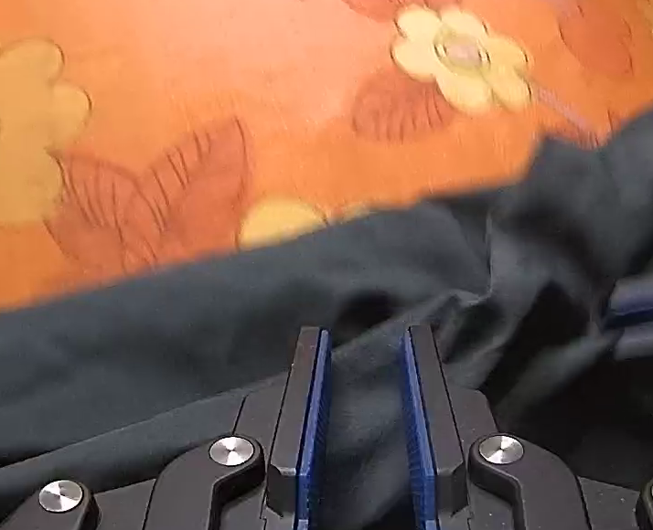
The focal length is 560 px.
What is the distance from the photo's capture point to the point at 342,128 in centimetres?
20.4

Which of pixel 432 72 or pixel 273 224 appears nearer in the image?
pixel 273 224

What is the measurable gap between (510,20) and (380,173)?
0.465ft

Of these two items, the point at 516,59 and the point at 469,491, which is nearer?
the point at 469,491

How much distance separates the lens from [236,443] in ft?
0.27

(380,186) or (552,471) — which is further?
(380,186)

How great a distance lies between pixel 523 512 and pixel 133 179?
0.507ft

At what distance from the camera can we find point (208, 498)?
71 millimetres

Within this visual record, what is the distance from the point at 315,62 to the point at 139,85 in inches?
2.84

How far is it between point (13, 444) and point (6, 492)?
13 mm

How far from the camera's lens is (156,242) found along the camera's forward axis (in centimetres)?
16.8

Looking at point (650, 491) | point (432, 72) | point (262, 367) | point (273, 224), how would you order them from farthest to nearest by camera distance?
point (432, 72)
point (273, 224)
point (262, 367)
point (650, 491)

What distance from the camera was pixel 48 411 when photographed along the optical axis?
0.13 meters

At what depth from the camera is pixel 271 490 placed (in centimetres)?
7.6

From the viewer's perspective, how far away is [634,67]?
0.28 metres

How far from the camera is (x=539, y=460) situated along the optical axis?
0.249 ft

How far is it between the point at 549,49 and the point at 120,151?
217 millimetres

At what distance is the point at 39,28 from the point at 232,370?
0.17 metres

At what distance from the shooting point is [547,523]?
0.208 feet

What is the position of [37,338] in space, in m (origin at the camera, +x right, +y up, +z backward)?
(-0.077, -0.021, -0.135)

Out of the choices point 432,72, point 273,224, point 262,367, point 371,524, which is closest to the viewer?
point 371,524

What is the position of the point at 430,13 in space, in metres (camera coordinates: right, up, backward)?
(0.050, 0.123, -0.253)

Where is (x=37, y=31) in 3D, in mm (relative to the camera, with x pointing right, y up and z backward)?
(-126, 95, -203)
